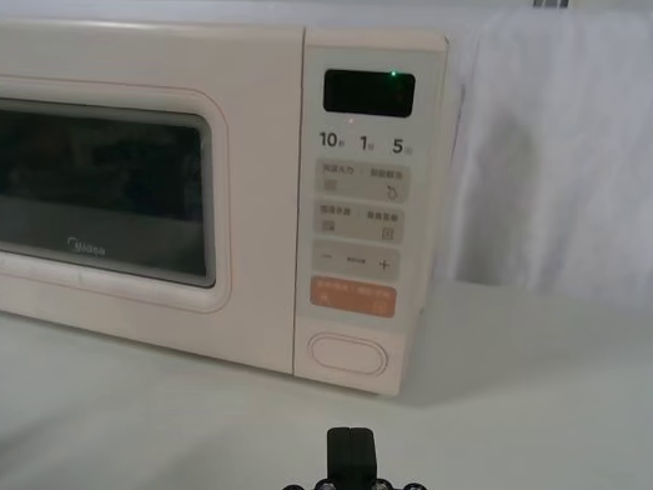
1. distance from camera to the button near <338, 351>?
About 35.5 centimetres.
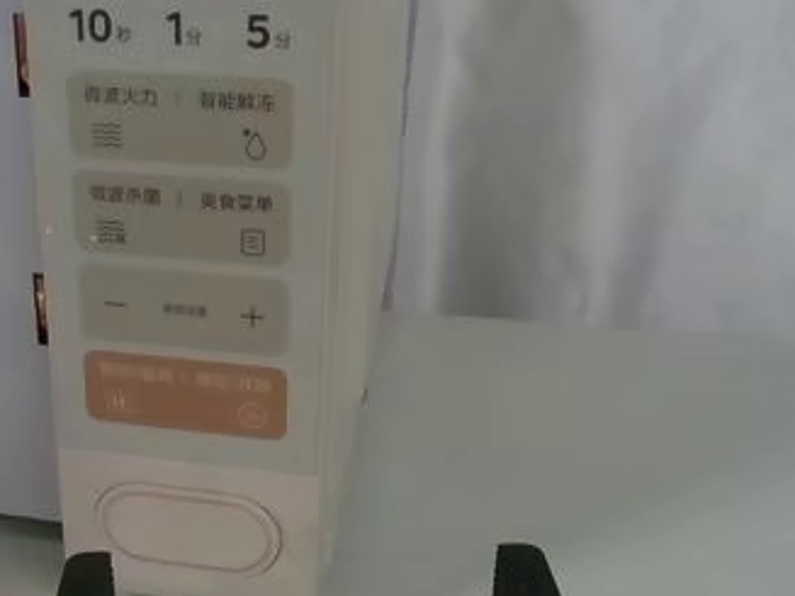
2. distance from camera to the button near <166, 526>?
About 29.2 centimetres.
